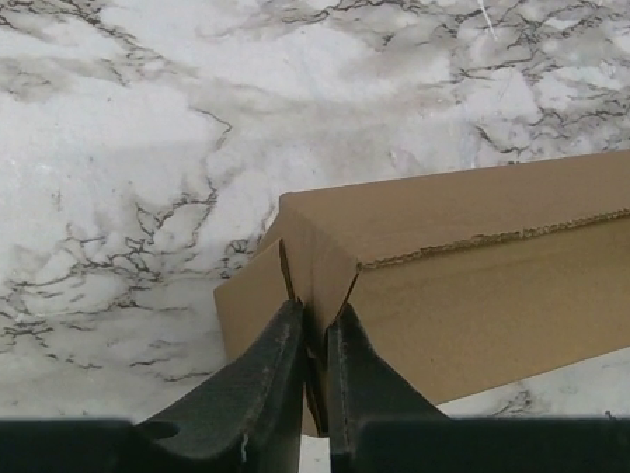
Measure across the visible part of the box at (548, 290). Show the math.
True span ≈ 6.4 cm
Edges: (519, 165), (566, 364)
Apparent span = √((566 - 519)² + (364 - 165)²) = 204 px
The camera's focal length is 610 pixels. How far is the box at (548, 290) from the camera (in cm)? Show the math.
Depth = focal length · true span / apparent span = 610 · 6.4 / 204 = 19.1 cm
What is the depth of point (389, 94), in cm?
26.8
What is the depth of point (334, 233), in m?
0.134
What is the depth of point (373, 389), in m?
0.091
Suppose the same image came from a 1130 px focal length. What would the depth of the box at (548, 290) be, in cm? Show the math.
Depth = focal length · true span / apparent span = 1130 · 6.4 / 204 = 35.5 cm
